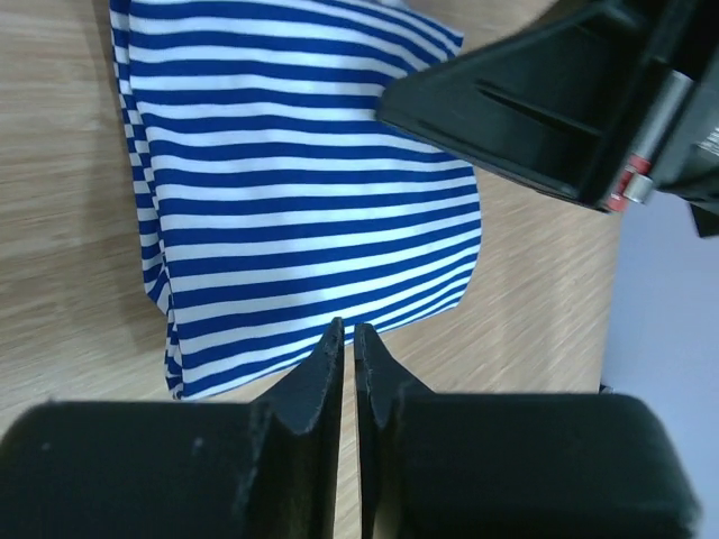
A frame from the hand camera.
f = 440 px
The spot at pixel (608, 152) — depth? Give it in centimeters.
15.6 cm
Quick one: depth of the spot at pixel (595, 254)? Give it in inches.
20.9 in
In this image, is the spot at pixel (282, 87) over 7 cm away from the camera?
Yes
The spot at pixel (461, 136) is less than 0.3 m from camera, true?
Yes
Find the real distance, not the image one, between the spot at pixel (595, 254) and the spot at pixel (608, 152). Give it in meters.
0.424 m
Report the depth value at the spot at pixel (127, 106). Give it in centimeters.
14.3 cm
